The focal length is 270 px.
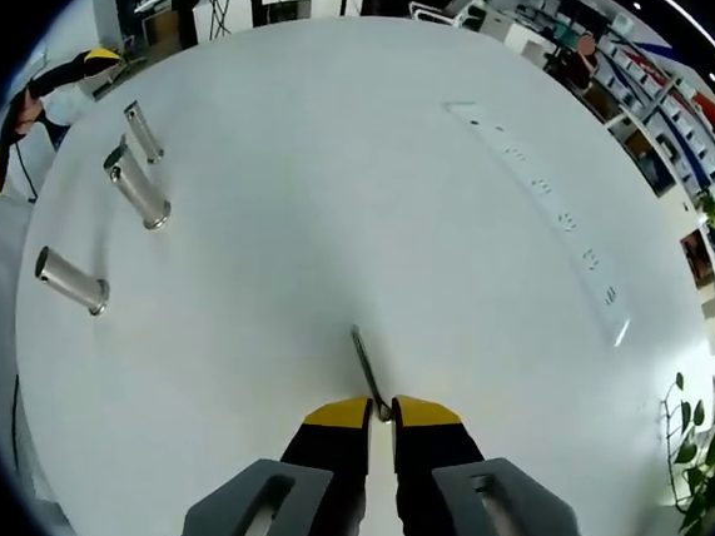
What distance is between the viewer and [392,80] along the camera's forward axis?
251mm

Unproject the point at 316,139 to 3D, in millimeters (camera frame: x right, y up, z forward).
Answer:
(-33, 102, 192)

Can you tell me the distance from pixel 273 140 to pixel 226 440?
0.684 ft

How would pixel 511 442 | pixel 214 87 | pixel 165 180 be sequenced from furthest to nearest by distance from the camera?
1. pixel 214 87
2. pixel 165 180
3. pixel 511 442

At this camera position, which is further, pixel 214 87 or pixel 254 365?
pixel 214 87

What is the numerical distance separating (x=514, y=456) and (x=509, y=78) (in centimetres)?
55.7

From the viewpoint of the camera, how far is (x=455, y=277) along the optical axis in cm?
15.4

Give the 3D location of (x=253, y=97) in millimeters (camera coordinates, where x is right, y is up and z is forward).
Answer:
(-109, 177, 217)

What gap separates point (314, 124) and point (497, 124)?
20.4cm

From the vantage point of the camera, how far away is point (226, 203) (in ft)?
0.525

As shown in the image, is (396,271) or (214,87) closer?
(396,271)

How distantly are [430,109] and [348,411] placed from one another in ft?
0.887

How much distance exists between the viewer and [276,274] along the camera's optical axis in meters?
0.144

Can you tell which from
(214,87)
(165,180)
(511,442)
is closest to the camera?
(511,442)

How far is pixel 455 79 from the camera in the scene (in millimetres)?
281

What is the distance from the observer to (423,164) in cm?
19.1

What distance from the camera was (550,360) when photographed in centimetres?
13.7

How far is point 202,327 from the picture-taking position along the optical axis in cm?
12.7

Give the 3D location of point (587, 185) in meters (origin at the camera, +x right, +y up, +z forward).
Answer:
(0.290, 0.109, 0.229)

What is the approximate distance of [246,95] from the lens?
218mm

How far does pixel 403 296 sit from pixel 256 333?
0.273 feet

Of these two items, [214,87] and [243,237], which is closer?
[243,237]
